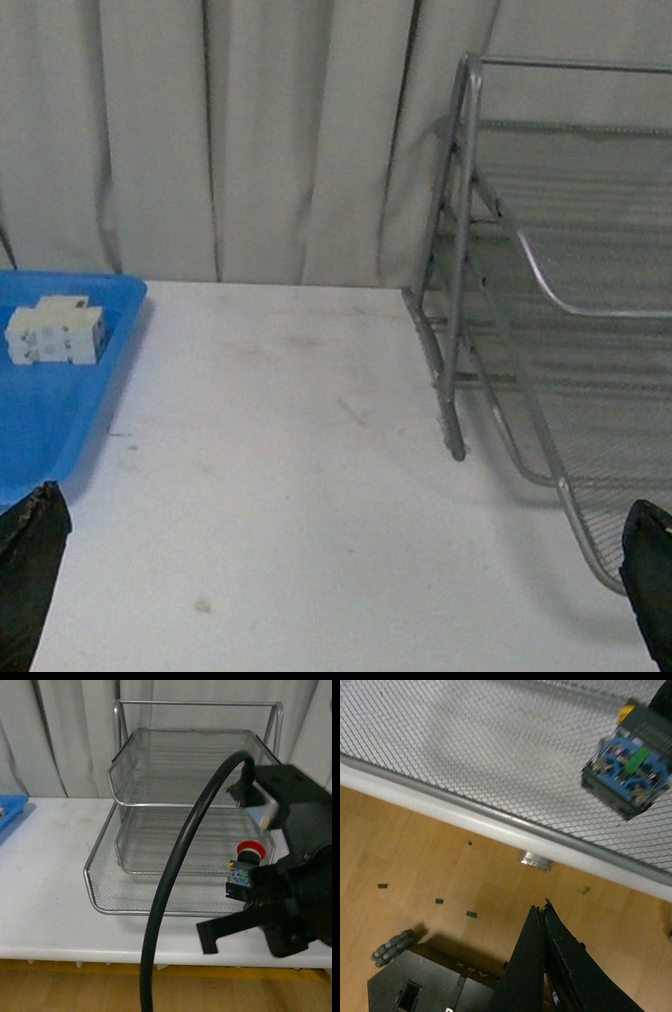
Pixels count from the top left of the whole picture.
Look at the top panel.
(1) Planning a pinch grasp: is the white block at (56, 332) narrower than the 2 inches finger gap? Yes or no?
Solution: no
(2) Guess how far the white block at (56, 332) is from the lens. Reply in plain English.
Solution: Approximately 23.4 inches.
